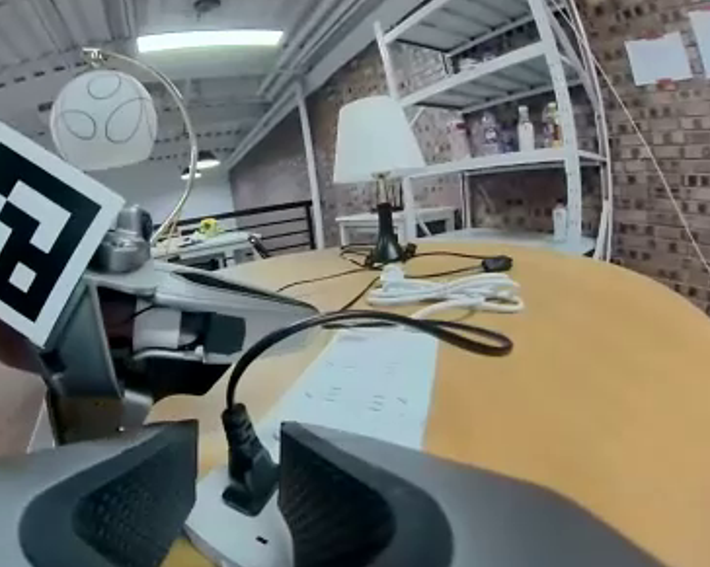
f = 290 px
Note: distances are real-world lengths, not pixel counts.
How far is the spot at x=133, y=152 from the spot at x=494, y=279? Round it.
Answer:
45 cm
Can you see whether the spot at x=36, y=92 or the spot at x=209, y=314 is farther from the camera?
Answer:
the spot at x=36, y=92
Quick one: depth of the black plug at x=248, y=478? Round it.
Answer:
10 cm
